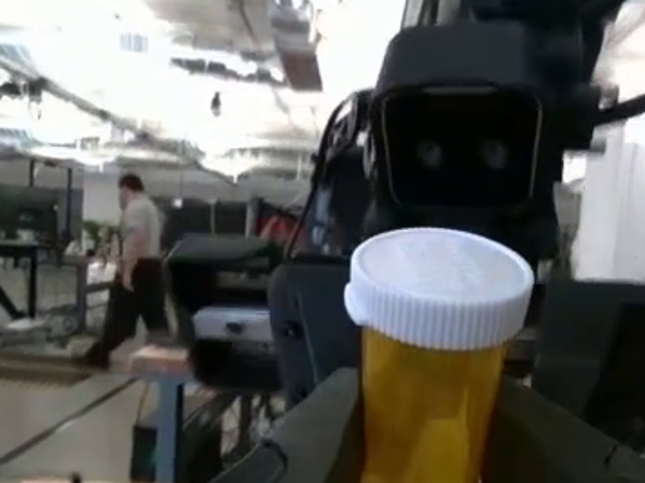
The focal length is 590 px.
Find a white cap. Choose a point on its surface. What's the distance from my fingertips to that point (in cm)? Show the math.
Where the fingertips would meet: at (429, 398), depth ≈ 11.0 cm
White cap: at (437, 292), depth ≈ 7.9 cm
Ahead = object depth − fingertip depth = 7.9 − 11.0 = -3.1 cm
Right of the fingertips ≈ -0.2 cm
Down from the fingertips ≈ -2.0 cm
Distance = √(ahead² + right² + down²) = √((-3.1)² + (-0.2)² + (-2.0)²) = 3.7 cm
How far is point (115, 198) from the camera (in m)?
4.984
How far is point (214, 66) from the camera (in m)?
4.794
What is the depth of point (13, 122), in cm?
487.5
